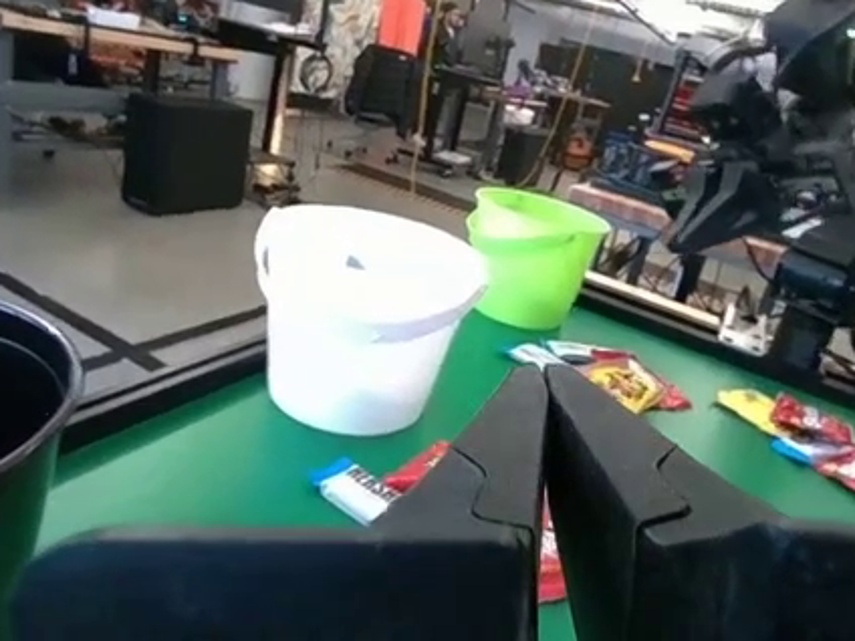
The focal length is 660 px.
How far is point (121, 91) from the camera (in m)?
3.447
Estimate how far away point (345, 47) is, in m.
5.001
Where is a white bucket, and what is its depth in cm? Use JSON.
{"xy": [355, 248], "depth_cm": 50.2}
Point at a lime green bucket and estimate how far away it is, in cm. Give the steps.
Pixel: (535, 234)
Opposite edges: (470, 239), (582, 279)
Apparent size = √((582 - 470)² + (279 - 239)²) = 119 px
Actual size ≈ 12.4 cm
Distance from the camera = focal length × actual size / apparent size = 660 × 12.4 / 119 = 68.8 cm
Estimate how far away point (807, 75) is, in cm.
50.0
